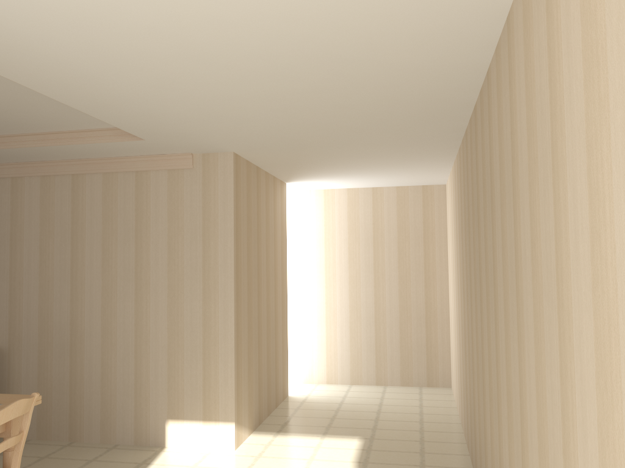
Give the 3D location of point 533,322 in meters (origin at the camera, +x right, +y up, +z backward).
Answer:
(0.73, -0.29, -1.78)

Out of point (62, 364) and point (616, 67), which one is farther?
point (62, 364)

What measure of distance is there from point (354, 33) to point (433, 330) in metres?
5.02

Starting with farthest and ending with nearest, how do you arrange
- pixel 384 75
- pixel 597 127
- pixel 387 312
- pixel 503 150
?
pixel 387 312 > pixel 384 75 > pixel 503 150 > pixel 597 127

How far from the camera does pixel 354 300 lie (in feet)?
22.5

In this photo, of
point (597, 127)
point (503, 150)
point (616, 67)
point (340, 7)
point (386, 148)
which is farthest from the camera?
point (386, 148)

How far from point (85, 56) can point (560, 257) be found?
2.18 metres

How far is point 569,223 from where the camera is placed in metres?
1.33

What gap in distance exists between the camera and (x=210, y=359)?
4548 millimetres

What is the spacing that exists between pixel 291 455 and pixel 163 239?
6.87 ft

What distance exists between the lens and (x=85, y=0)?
195 cm

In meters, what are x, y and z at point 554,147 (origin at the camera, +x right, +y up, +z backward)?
(0.65, 0.23, -1.45)

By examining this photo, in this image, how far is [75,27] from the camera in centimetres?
217

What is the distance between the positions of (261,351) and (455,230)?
7.32 ft

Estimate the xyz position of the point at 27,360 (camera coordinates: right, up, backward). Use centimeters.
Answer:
(-257, -114, -488)

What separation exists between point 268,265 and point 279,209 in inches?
31.5

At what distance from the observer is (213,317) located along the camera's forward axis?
456 centimetres

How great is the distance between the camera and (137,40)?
2304mm

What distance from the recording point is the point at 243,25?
2176mm

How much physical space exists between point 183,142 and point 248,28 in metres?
2.18

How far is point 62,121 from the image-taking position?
3.95 meters

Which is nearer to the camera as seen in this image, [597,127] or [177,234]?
[597,127]

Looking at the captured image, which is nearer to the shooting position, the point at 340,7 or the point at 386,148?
the point at 340,7
